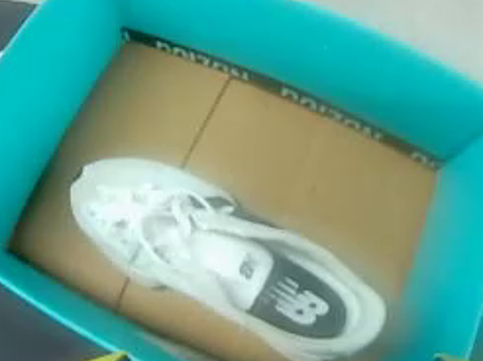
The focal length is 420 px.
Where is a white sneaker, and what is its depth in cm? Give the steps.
Location: (175, 234)
Opposite edges: (204, 302), (248, 215)
Apparent size = √((248 − 204)² + (302 − 215)²) = 97 px
Actual size ≈ 7.5 cm
Depth = focal length × actual size ÷ apparent size = 420 × 7.5 ÷ 97 = 32.5 cm
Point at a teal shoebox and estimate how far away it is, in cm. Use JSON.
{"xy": [285, 40], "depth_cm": 34.9}
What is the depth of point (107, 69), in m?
0.42
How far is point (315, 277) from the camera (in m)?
0.35
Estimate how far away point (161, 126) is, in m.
0.42
